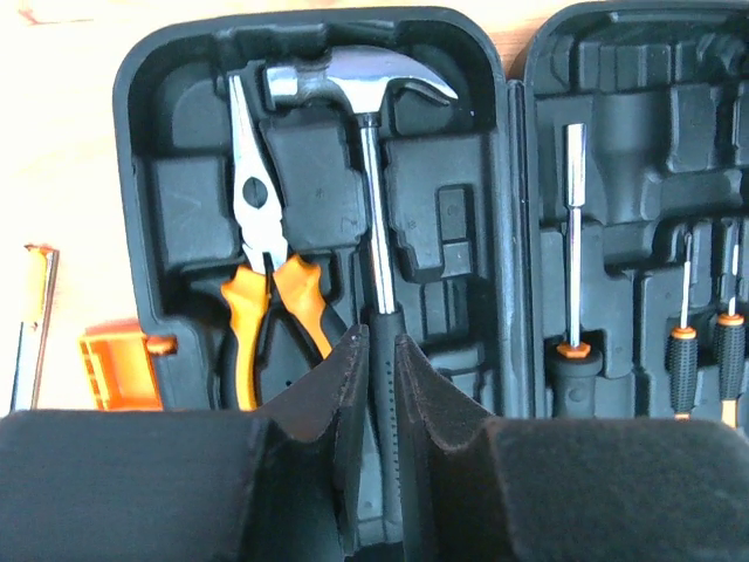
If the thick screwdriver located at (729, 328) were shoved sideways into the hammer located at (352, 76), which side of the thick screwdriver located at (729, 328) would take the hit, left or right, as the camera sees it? left
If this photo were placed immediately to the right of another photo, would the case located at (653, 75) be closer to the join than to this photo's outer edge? no
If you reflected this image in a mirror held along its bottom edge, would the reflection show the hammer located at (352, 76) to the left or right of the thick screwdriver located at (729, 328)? left
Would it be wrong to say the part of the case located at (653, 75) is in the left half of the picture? yes
